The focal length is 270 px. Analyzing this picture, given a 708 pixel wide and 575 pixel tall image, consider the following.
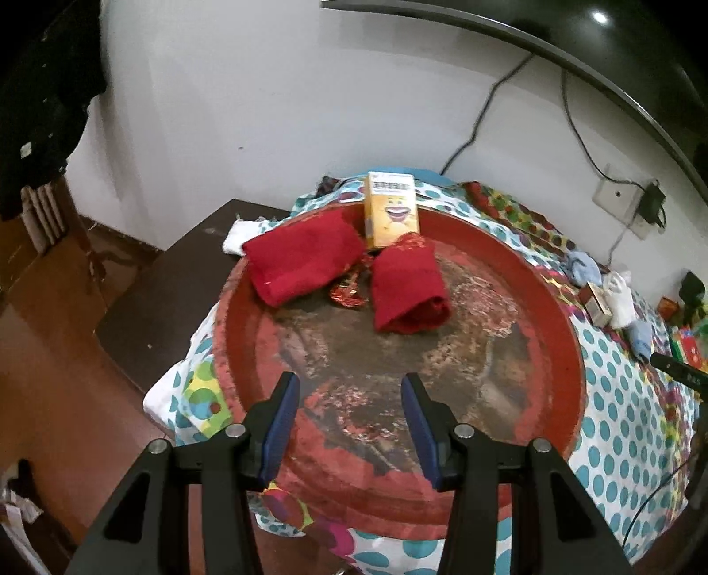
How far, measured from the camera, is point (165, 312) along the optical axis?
378 mm

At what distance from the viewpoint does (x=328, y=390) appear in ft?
0.61

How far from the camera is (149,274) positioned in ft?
1.41

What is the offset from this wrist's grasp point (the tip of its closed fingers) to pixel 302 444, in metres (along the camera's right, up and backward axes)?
(-0.030, -0.057, -0.027)

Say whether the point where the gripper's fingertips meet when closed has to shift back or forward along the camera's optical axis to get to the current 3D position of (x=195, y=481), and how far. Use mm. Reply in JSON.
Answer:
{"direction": "back", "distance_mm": 70}

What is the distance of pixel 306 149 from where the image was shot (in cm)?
47.5

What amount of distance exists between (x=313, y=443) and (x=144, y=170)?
1.05 meters

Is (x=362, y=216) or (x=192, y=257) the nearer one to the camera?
(x=362, y=216)

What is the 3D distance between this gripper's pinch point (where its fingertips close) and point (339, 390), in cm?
6.3

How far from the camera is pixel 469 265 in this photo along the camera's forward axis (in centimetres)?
29.9

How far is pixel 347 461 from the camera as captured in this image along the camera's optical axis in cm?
15.3

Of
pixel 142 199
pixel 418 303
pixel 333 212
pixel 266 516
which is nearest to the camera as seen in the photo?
pixel 418 303

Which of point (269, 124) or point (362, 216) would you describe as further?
point (269, 124)

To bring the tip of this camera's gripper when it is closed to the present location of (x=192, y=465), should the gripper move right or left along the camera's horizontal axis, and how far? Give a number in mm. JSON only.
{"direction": "left", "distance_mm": 47}

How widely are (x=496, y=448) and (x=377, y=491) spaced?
111 mm

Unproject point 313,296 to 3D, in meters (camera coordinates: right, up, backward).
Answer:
(-0.032, 0.006, -0.241)

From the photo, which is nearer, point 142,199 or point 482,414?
point 482,414

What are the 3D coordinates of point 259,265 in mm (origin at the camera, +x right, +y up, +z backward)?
(-73, 31, -213)

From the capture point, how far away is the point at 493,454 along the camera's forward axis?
61 mm

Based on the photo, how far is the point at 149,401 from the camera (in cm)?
27.8

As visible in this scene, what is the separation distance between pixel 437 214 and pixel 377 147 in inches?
8.70

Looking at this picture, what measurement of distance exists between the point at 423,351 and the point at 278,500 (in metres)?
0.16

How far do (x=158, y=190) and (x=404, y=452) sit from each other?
103.9cm

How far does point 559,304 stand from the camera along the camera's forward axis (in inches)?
8.70

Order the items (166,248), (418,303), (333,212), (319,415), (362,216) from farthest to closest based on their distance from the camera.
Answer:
(166,248), (362,216), (333,212), (418,303), (319,415)

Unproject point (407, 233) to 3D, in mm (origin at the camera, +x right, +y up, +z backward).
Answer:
(56, 67, -250)

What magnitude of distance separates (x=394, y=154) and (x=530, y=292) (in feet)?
1.07
